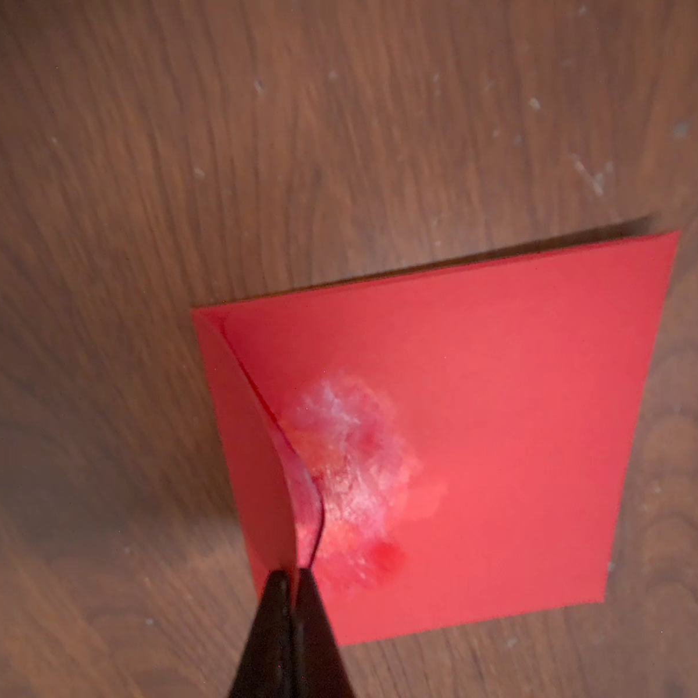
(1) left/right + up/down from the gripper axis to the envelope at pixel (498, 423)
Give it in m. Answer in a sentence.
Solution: Shift 0.055 m to the right and 0.027 m up.
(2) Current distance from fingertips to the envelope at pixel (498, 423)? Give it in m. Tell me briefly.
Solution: About 0.065 m straight-line.
